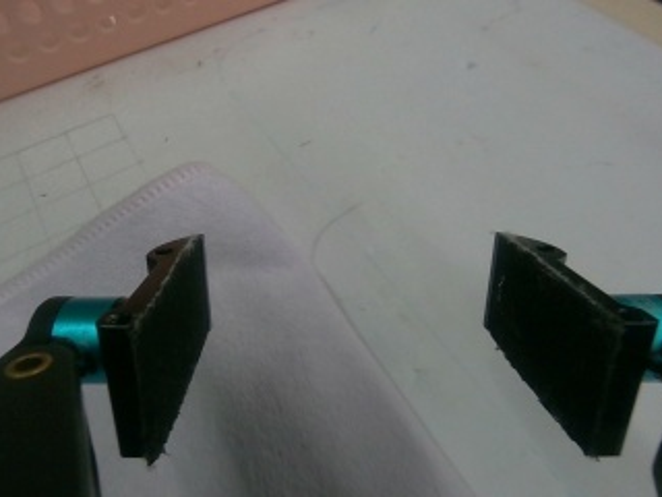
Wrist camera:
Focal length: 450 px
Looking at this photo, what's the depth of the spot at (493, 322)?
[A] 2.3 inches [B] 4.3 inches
B
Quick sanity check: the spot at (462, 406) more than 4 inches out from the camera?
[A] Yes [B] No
A
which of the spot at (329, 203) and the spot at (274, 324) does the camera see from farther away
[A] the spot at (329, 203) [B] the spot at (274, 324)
A
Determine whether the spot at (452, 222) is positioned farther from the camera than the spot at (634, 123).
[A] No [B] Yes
A
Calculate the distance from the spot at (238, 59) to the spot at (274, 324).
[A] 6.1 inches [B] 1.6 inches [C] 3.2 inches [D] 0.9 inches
A
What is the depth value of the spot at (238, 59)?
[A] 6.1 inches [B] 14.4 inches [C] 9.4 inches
C
